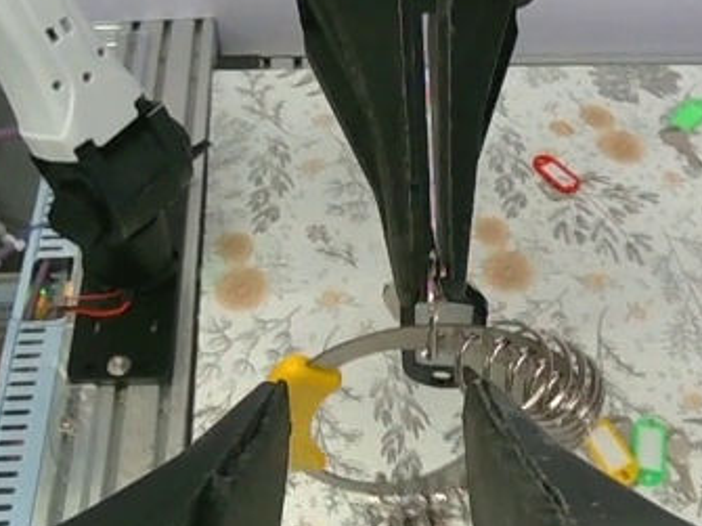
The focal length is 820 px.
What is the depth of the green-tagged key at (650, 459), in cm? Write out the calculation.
Actual size ≈ 4.6 cm
Opposite edges: (650, 418), (650, 485)
Apparent size = 485 − 418 = 67 px
Depth = focal length × actual size / apparent size = 820 × 4.6 / 67 = 56.3 cm
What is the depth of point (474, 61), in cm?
16.1
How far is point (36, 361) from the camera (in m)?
0.565
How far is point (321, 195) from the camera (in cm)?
66.9
